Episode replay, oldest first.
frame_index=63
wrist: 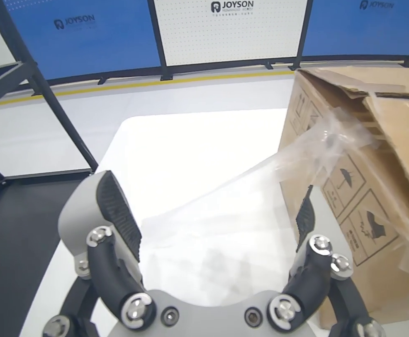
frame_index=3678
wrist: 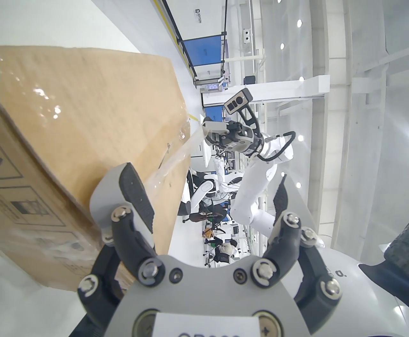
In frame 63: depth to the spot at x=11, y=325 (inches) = 14.0
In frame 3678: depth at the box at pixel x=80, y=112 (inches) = 3.3
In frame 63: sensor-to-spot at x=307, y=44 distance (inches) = 81.9
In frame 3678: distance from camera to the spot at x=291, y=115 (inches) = 239.7
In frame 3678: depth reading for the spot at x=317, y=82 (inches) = 207.0
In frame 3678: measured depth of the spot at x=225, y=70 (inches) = 222.6
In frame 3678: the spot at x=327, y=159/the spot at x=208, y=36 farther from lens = spot at x=327, y=159
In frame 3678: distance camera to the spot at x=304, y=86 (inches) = 213.4
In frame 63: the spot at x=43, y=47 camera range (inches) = 77.6
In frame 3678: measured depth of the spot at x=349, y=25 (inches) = 165.6
